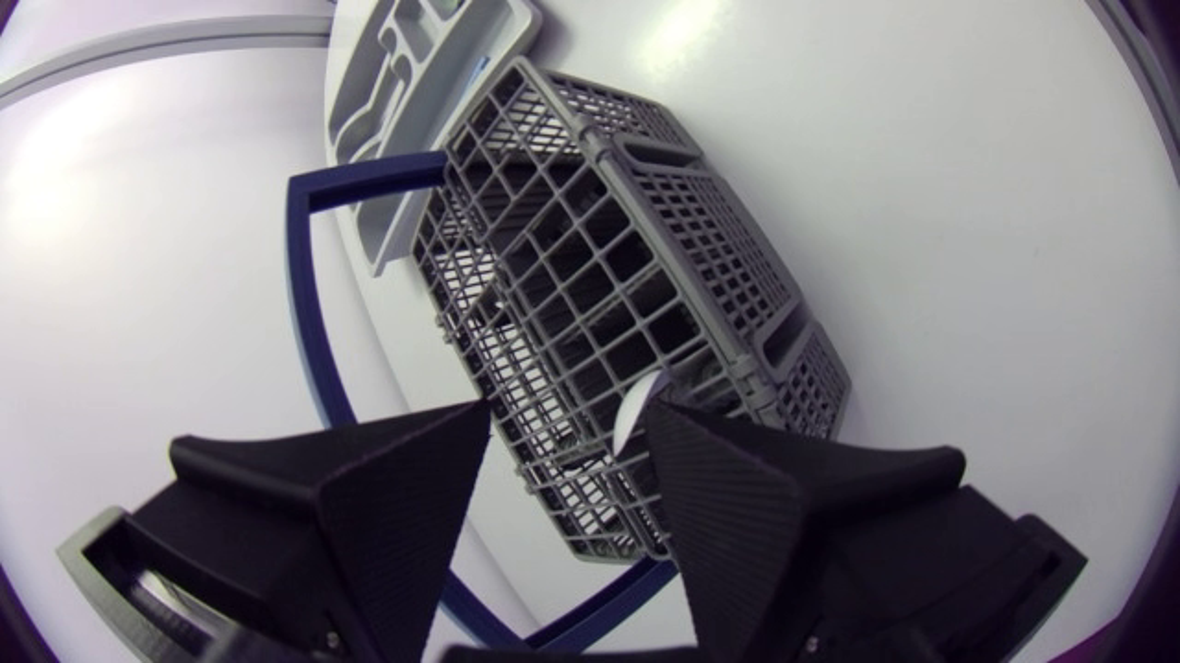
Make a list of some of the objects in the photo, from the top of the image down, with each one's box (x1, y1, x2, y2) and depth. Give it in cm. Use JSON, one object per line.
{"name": "gray plastic cutlery basket", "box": [413, 59, 850, 562], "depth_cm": 16.8}
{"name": "blue frame", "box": [286, 153, 677, 652], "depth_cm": 11.8}

